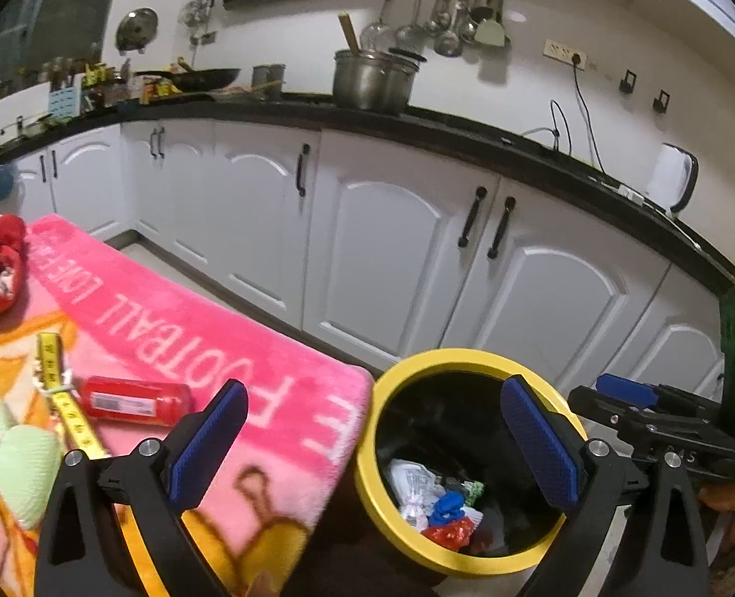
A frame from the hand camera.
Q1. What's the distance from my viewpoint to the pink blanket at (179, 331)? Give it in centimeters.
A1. 25.6 centimeters.

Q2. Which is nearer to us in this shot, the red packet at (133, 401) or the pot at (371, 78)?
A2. The red packet.

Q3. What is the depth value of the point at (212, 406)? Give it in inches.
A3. 3.5 inches.

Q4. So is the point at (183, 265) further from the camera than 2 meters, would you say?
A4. No.

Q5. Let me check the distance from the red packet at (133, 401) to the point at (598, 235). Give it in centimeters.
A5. 67.6 centimeters.

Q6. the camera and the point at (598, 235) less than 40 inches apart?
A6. Yes.

